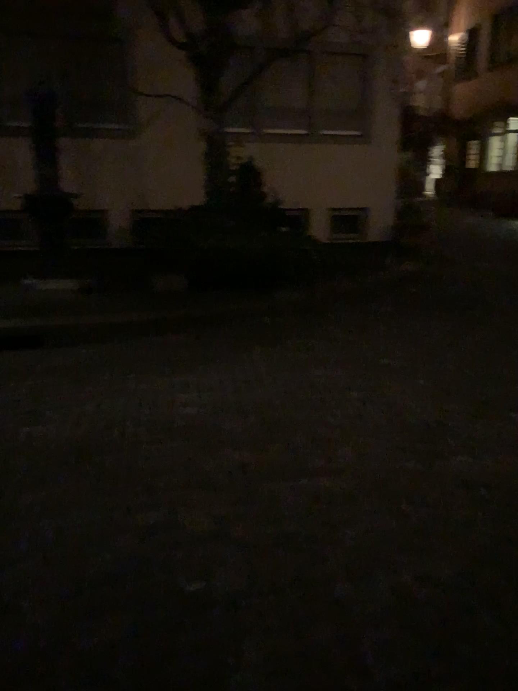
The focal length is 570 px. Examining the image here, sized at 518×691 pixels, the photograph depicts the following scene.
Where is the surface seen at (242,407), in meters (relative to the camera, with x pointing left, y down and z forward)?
(0.09, 0.42, 3.43)

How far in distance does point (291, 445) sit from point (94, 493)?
1.01m

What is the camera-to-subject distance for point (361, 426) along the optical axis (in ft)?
10.4

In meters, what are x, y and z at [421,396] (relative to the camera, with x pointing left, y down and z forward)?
(-1.02, 0.37, 3.59)

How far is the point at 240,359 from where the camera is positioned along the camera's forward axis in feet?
14.2

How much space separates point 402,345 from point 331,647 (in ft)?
10.6

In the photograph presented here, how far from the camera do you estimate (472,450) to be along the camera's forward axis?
291 cm

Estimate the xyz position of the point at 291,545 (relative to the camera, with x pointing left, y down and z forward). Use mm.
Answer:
(-126, 778, 2152)

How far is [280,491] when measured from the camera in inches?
99.3

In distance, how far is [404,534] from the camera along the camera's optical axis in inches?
87.5

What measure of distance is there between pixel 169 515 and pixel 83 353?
2434 millimetres

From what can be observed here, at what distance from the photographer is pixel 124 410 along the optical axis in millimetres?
3371

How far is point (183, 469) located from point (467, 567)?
1.29 metres

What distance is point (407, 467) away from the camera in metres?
2.74

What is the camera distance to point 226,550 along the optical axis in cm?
211

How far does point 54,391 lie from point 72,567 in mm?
1826

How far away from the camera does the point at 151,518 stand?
2.31 m
